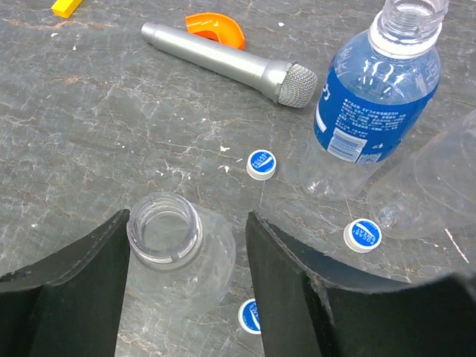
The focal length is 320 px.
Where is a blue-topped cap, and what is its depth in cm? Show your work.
Position in the image: (260, 163)
Edge pixels: (261, 149), (261, 180)
Size in the image = 180 - 149 = 31 px
Real size ≈ 3.2 cm
Distance from the camera = focal length × real size / size in the image = 320 × 3.2 / 31 = 33.0 cm
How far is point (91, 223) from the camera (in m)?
0.346
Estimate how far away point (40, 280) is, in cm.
7.1
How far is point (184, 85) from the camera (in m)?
0.405
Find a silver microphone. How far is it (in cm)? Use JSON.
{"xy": [285, 81], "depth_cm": 34.1}
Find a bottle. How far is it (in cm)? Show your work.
Position in the image: (381, 85)
Edge pixels: (330, 64), (414, 122)
Size in the image = √((414 - 330)² + (122 - 64)²) = 102 px
Real size ≈ 6.1 cm
Distance from the camera = focal length × real size / size in the image = 320 × 6.1 / 102 = 19.1 cm
